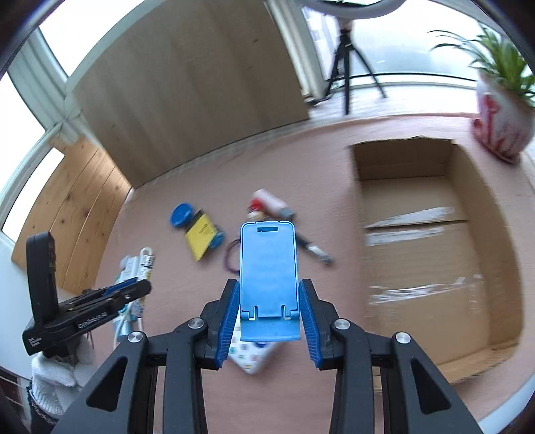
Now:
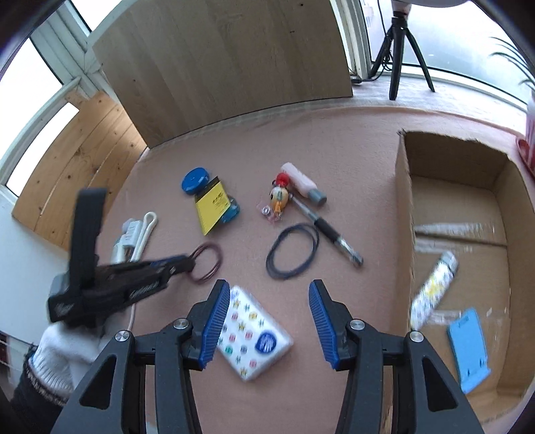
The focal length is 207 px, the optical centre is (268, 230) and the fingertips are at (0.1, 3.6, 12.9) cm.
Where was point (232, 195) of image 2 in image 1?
[217, 223]
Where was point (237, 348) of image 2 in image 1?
[239, 345]
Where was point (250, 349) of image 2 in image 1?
[249, 345]
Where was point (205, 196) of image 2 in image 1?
[193, 228]
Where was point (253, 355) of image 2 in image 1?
[253, 349]
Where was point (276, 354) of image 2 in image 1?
[274, 348]
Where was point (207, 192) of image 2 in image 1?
[194, 224]
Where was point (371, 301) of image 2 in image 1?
[345, 293]
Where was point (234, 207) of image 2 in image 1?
[220, 233]
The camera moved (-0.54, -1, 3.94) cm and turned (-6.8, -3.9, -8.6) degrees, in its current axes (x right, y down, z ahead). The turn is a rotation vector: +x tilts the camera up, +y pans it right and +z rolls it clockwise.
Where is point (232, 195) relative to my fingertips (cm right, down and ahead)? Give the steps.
Same point in image 1: (217, 223)
Lens distortion: small
Corrected for the turn = (217, 223) rotated by (6.8, 3.9, 8.6) degrees = (235, 192)
Disparity in x = 235 − 232 = 3 px, too small to triangulate
Depth by eye ≈ 27.0 cm
Right of the camera ≈ -4.8 cm
Down from the camera ≈ -4.7 cm
Offset = (right, down, depth) − fingertips = (-4.8, -4.7, 27.0) − (0.1, 3.6, 12.9) = (-4.9, -8.3, 14.1) cm
Between the fingers? no
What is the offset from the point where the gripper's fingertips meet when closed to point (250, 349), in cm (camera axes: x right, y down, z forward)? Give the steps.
Same point in image 1: (249, 345)
Lens distortion: large, but it mostly cancels out here
Corrected for the turn = (249, 345) rotated by (6.8, 3.9, 8.6) degrees = (250, 311)
Disparity in y = 311 − 349 = -38 px
Pixels from centre = 311 − 230 = 81 px
Depth = (focal length × move down − pixels from centre × move ahead) / disparity = (207 × (-1) − 81 × 3.94) / (-38) = (-207 − 319.14) / (-38) = -526.14 / (-38) = 13.8 cm
Right of the camera ≈ -1.4 cm
Down from the camera ≈ 9.1 cm
Offset = (right, down, depth) − fingertips = (-1.4, 9.1, 13.8) − (0.1, 3.6, 12.9) = (-1.5, 5.5, 0.9) cm
Between the fingers? no
